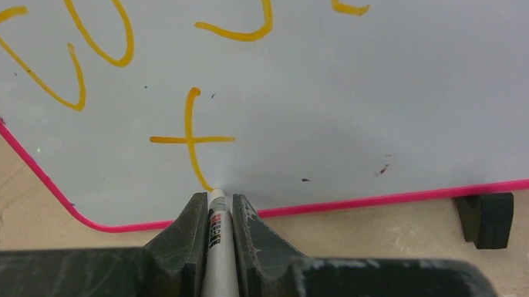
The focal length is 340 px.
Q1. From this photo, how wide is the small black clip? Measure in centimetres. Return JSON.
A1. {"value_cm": 2.4}

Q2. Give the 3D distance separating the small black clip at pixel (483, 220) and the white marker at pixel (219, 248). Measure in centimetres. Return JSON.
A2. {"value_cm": 13.6}

